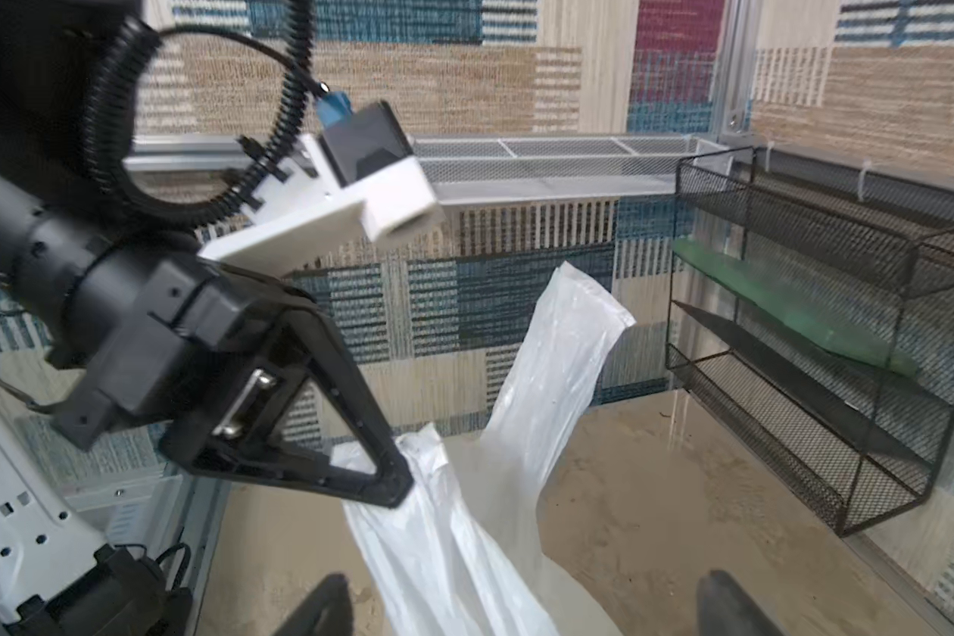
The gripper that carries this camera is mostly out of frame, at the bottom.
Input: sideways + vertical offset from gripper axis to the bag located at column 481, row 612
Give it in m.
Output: left by 0.018 m, down by 0.096 m
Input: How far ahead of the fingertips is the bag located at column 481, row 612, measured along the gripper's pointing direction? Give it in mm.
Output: around 67 mm
